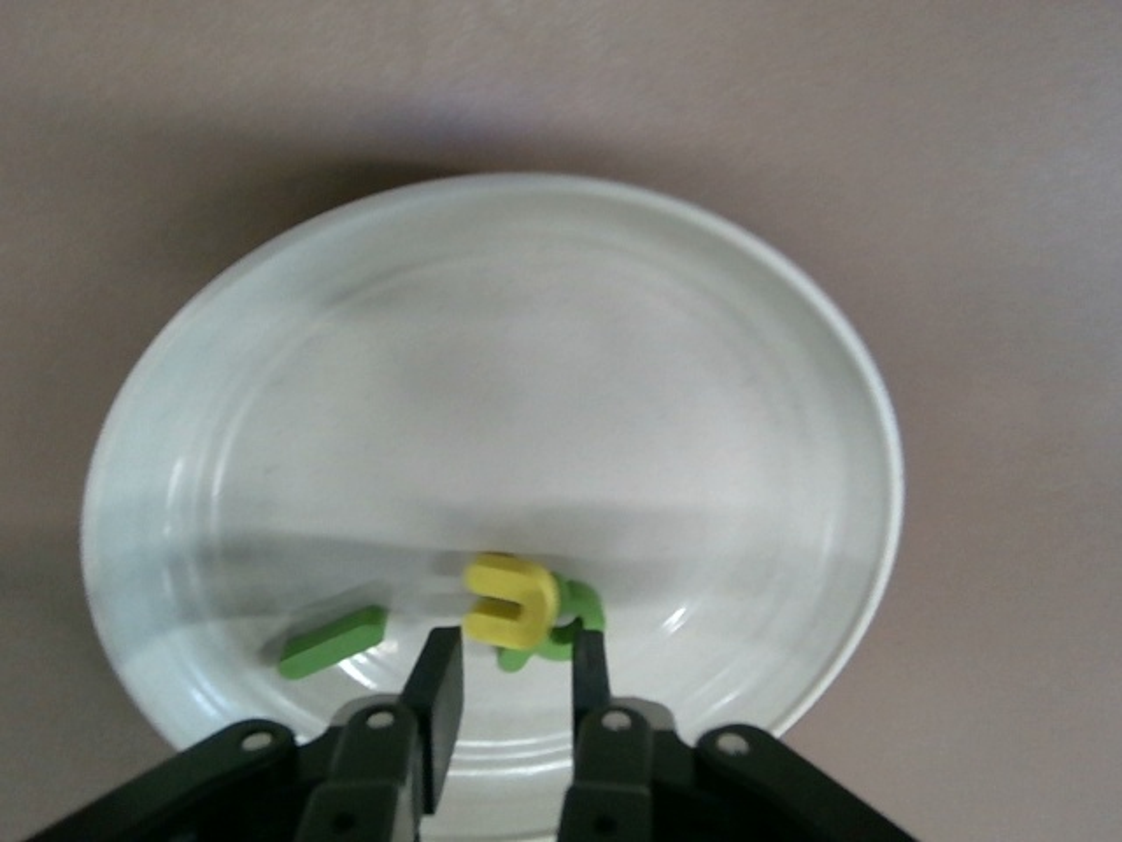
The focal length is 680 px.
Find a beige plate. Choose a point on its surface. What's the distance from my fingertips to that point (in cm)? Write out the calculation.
Where the fingertips would meet: at (520, 670), depth ≈ 16.4 cm
Beige plate: at (840, 404), depth ≈ 17.0 cm
Forward = object depth - fingertip depth = 17.0 - 16.4 = 0.6 cm
Right of the fingertips ≈ 8.0 cm
Down from the fingertips ≈ -6.5 cm
Straight-line distance = sqrt(forward^2 + right^2 + down^2) = sqrt(0.6^2 + 8.0^2 + (-6.5)^2) = 10.3 cm
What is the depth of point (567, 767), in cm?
21.7
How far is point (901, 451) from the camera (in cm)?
20.1
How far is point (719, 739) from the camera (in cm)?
11.1
